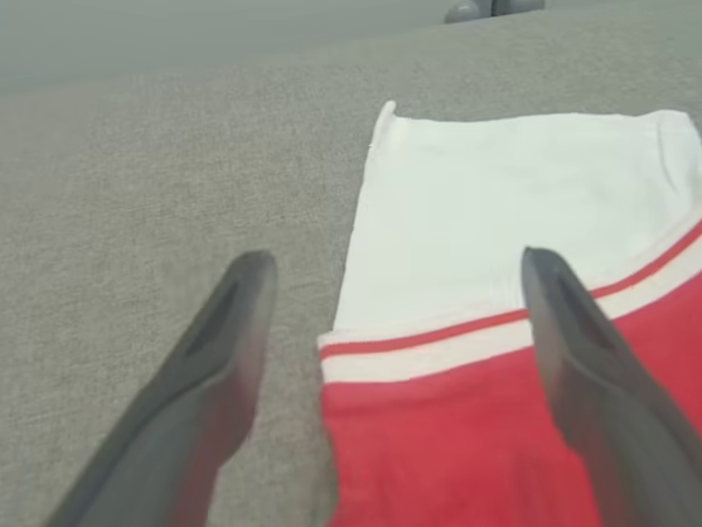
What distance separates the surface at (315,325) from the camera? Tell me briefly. It's about 7.7 inches away.
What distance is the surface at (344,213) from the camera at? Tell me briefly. Close to 9.0 inches.
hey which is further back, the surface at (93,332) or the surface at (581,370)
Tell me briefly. The surface at (93,332) is the farther one.
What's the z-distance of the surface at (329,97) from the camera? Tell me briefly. It's 11.4 inches away.
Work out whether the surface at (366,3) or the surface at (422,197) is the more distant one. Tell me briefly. The surface at (366,3), it's more distant.
